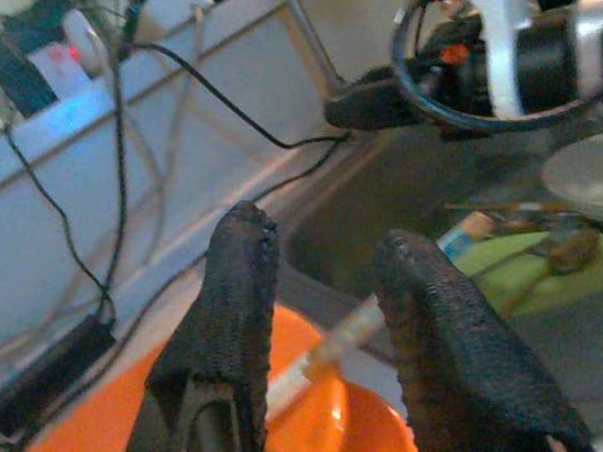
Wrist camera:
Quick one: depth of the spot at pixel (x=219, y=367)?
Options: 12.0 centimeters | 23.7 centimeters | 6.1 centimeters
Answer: 6.1 centimeters
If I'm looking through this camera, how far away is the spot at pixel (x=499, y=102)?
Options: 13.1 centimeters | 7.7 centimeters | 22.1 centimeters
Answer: 22.1 centimeters
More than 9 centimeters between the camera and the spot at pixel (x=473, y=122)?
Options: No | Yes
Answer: Yes
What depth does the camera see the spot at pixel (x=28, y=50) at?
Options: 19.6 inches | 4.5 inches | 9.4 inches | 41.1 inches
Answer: 19.6 inches
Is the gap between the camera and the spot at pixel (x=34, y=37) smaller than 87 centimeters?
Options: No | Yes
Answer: Yes
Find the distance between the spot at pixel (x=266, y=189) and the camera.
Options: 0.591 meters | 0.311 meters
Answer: 0.591 meters
